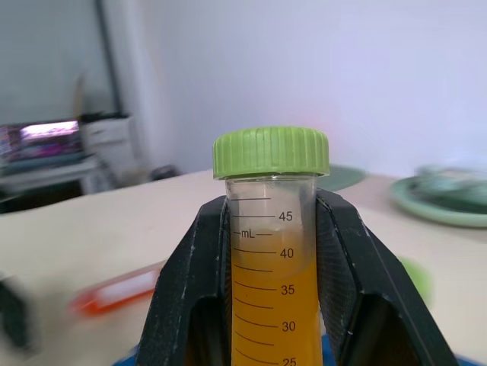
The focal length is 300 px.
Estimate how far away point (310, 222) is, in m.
0.09
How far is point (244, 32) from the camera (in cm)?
86.0
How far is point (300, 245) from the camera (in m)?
0.08
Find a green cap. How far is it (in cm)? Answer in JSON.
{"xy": [271, 152], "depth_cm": 7.9}
